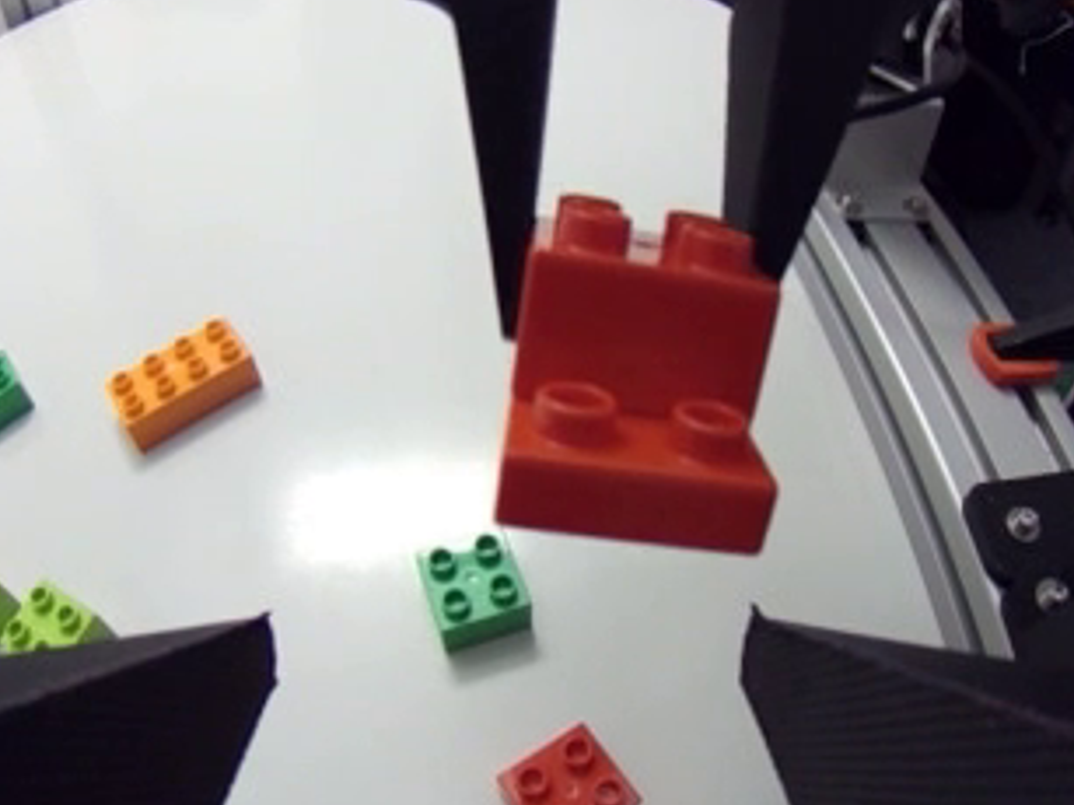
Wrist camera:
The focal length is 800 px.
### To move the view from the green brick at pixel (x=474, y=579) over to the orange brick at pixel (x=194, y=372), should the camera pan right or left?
Left

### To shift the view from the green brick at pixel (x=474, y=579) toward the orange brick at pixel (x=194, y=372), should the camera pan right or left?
Left

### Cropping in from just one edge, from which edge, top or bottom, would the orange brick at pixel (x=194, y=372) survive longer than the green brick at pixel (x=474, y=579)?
Bottom

